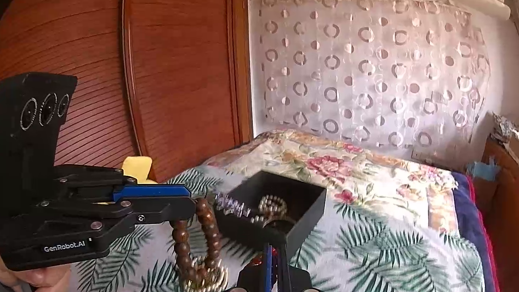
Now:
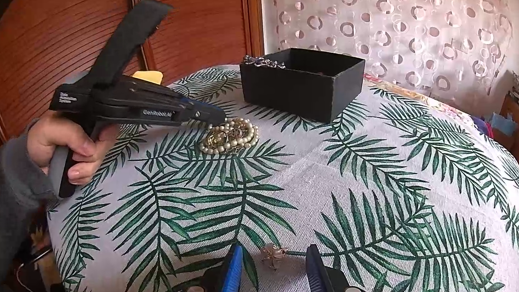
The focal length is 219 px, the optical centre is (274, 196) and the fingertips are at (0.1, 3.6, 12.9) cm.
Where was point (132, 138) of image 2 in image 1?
[127, 256]
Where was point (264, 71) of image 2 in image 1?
[231, 218]
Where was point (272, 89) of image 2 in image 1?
[239, 232]
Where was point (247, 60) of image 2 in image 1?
[217, 202]
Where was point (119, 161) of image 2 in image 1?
[120, 280]
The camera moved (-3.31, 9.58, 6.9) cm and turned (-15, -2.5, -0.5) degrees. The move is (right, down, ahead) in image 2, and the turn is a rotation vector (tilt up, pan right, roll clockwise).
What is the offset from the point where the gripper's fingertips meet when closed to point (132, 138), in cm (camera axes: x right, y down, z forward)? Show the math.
Match in image 1: (127, 256)
Lens distortion: too large to triangulate
Depth: about 25.1 cm
Right of the camera: about -19.9 cm
Down from the camera: about -8.3 cm
From the fingertips = (right, down, depth) - fingertips = (-19.9, -8.3, 25.1) - (0.1, 3.6, 12.9) = (-20.0, -11.9, 12.2) cm
If I closed now, would that point be between the fingertips? no
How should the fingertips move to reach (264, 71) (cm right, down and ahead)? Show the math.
Match in image 1: (231, 218)
Lens distortion: too large to triangulate
Depth: about 22.3 cm
Right of the camera: about -1.2 cm
Down from the camera: about -14.6 cm
From the fingertips = (right, down, depth) - fingertips = (-1.2, -14.6, 22.3) - (0.1, 3.6, 12.9) = (-1.3, -18.2, 9.4) cm
If I closed now, would that point be between the fingertips? no
